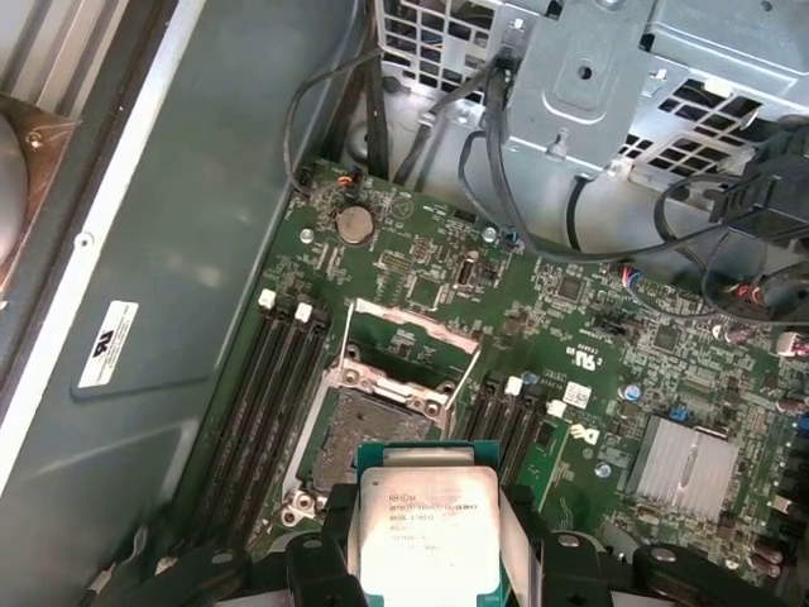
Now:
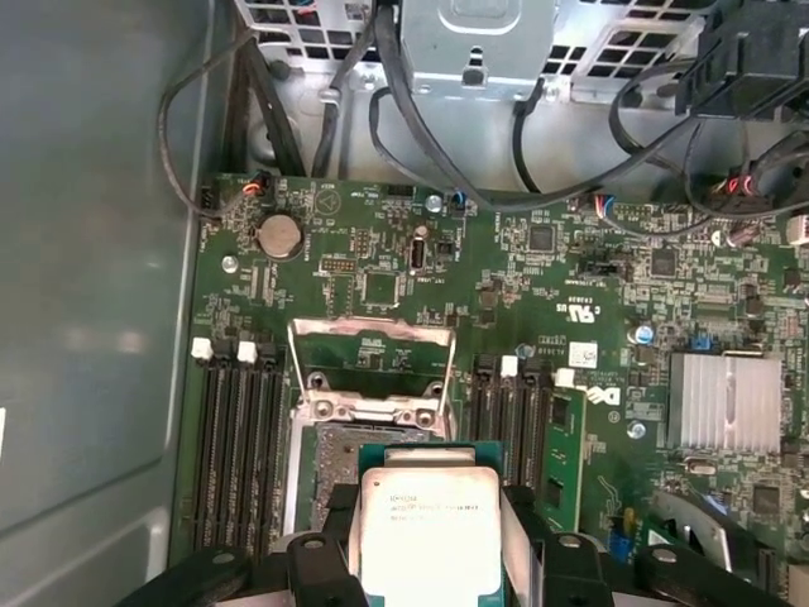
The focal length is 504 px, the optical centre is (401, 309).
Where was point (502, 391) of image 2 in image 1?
[501, 405]
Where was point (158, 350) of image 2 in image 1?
[232, 290]
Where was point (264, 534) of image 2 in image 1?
[273, 465]
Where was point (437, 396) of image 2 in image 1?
[447, 393]
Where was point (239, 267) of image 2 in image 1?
[313, 240]
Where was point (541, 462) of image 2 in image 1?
[517, 473]
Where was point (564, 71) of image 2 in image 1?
[629, 154]
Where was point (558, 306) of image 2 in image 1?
[567, 349]
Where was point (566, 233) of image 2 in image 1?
[592, 290]
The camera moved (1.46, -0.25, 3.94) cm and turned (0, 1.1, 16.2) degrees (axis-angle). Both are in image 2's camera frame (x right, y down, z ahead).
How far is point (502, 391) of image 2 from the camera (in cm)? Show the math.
In image 1: (501, 405)
Lens distortion: small
Corrected for the turn = (501, 405) rotated by (0, -1.1, -16.2) degrees = (514, 374)
Shift in y = 374 - 391 = -17 px
Pixels from centre = 374 - 309 = 65 px
Depth = (focal length · move down - pixels from centre · move ahead) / shift = (504 · (-0.25) - 65 · 3.94) / (-17) = (-126 - 256.1) / (-17) = -382.1 / (-17) = 22.5 cm
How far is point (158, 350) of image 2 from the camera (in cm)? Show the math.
In image 1: (232, 290)
Lens distortion: small
Corrected for the turn = (232, 290) rotated by (0, -1.1, -16.2) degrees = (223, 339)
Shift in x = 223 - 158 = 65 px
Pixels from centre = 223 - 401 = -178 px
Depth = (focal length · move right - pixels from centre · move ahead) / shift = (504 · 1.46 - (-178) · 3.94) / 65 = (735.84 - (-701.32)) / 65 = 1437.16 / 65 = 22.1 cm
